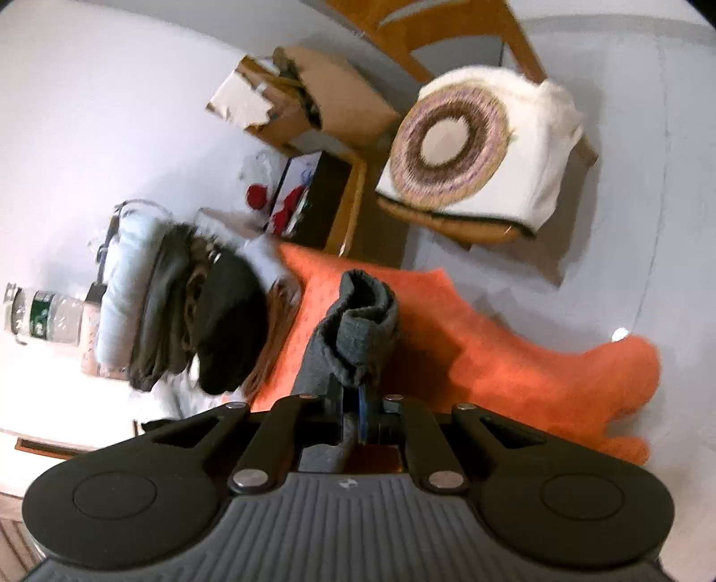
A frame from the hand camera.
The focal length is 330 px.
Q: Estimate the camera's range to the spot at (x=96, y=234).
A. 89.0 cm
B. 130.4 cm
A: A
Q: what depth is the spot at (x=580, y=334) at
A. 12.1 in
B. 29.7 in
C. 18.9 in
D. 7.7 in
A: B
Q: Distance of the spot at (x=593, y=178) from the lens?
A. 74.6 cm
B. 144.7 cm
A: A
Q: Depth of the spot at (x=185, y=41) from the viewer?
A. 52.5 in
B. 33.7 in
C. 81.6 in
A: B
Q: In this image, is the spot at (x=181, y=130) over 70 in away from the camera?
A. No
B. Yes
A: A
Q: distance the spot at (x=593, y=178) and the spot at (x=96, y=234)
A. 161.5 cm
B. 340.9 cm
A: A
